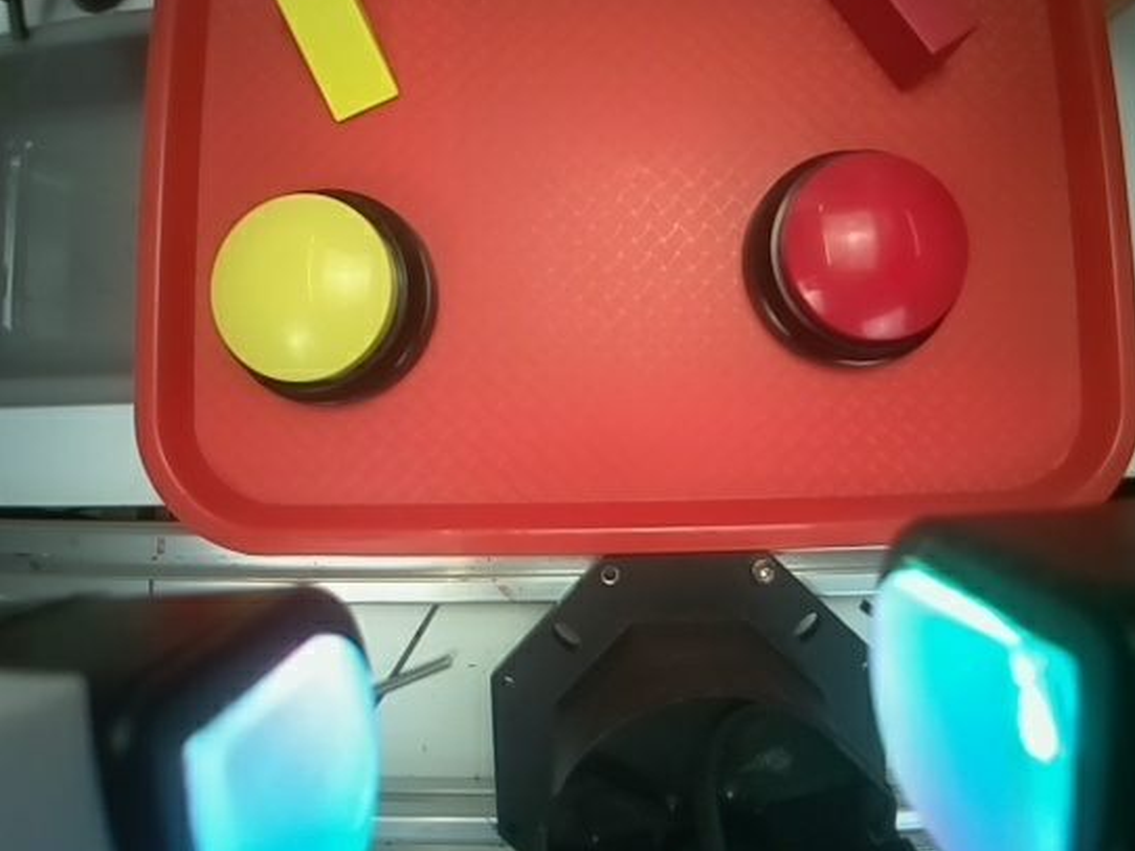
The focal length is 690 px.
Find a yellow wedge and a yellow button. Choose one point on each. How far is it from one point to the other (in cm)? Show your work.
Yellow wedge: at (331, 34), depth ~ 28.6 cm
Yellow button: at (317, 290), depth ~ 25.2 cm
Offset in the image plane ~ 11.5 cm
Depth offset = 28.6 - 25.2 = 3.4 cm
Total distance = sqrt(offset in the image plane**2 + depth offset**2) = sqrt(11.5**2 + 3.4**2) = 12.0 cm
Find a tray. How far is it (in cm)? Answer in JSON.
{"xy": [625, 453], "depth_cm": 28.3}
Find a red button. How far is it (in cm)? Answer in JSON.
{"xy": [859, 258], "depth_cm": 25.4}
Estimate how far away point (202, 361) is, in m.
0.283
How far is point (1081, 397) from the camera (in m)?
0.287
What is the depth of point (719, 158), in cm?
29.1
